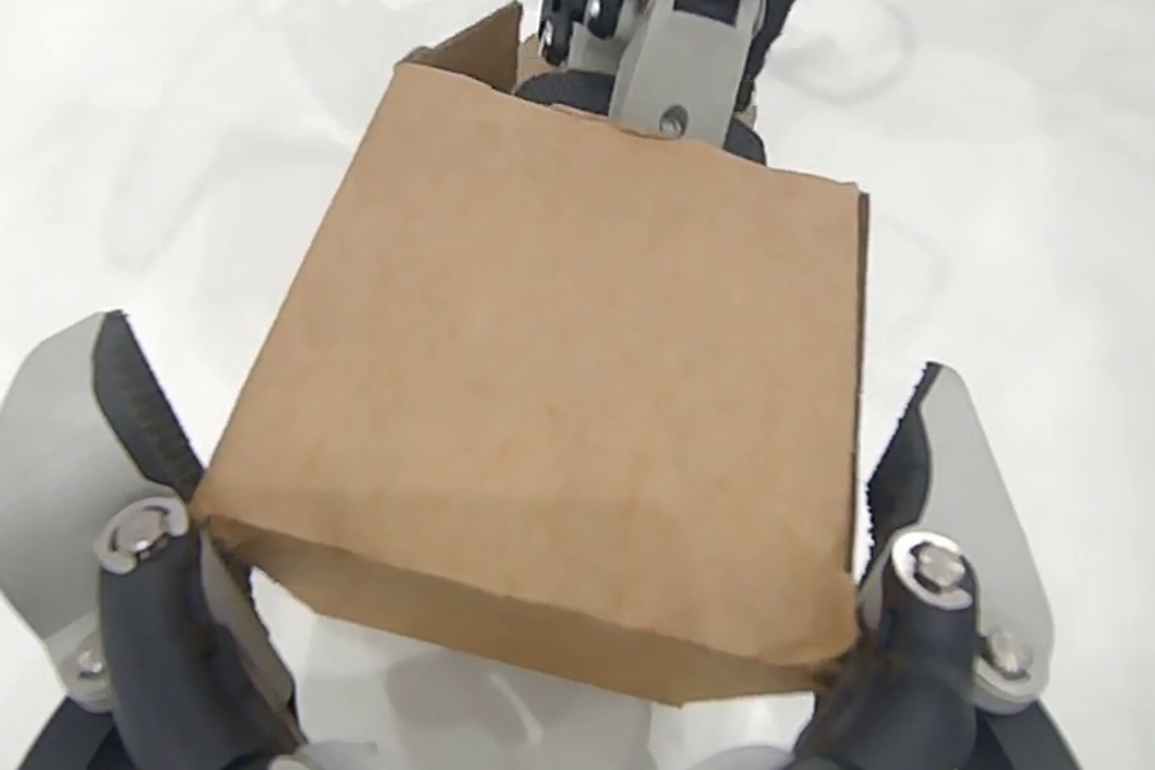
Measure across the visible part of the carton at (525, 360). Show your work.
Real span: about 8.0 cm
Opposite edges: (306, 255), (852, 518)
Span in pixels = sqrt((852 - 306)^2 + (518 - 255)^2) = 606 px
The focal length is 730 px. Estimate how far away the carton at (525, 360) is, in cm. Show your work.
Distance from the camera = focal length * real span / span in pixels = 730 * 8.0 / 606 = 9.6 cm
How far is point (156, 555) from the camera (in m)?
0.076
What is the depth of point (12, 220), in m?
0.188
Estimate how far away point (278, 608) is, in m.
0.153
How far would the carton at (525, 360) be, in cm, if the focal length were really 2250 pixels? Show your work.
Distance from the camera = focal length * real span / span in pixels = 2250 * 8.0 / 606 = 29.7 cm
